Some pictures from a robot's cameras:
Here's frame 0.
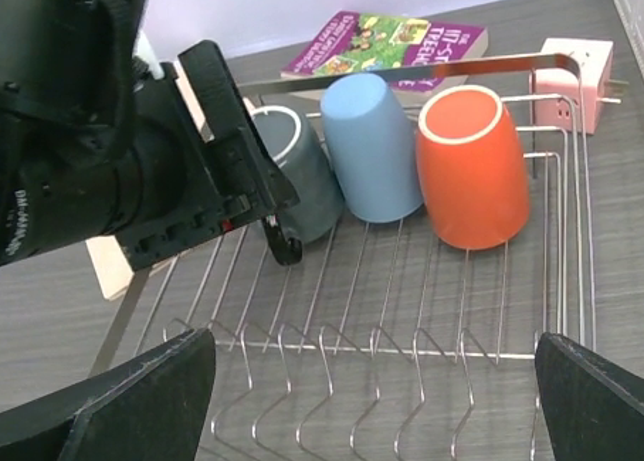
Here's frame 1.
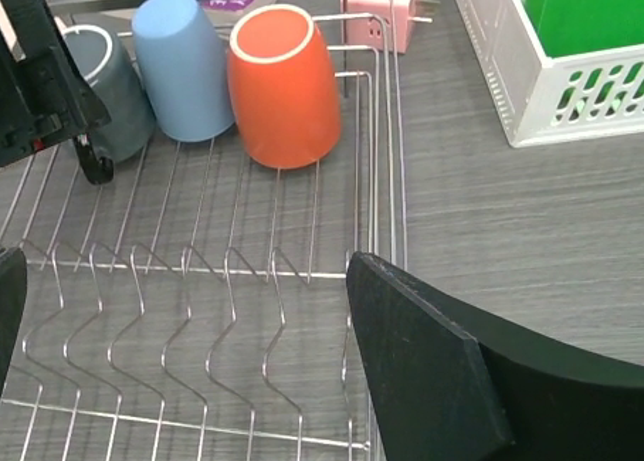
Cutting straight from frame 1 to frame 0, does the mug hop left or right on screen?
right
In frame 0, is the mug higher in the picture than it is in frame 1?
no
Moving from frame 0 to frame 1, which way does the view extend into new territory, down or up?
down
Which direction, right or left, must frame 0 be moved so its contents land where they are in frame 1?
left
